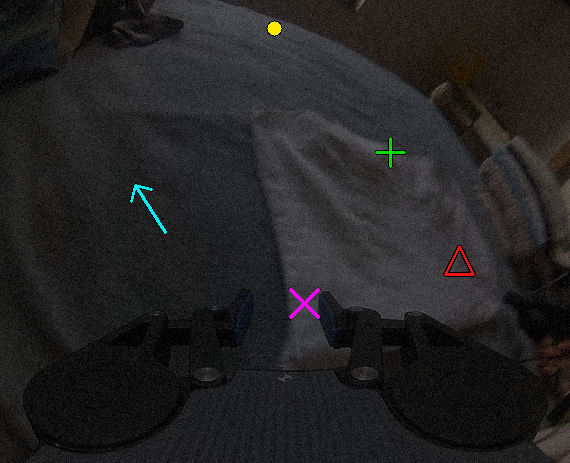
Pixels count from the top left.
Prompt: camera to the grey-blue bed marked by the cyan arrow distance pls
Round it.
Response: 19 cm

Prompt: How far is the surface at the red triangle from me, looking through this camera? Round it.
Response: 33 cm

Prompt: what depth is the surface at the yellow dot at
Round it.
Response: 56 cm

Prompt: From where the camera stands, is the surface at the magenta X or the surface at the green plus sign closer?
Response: the surface at the magenta X

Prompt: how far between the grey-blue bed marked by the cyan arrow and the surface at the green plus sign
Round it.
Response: 33 cm

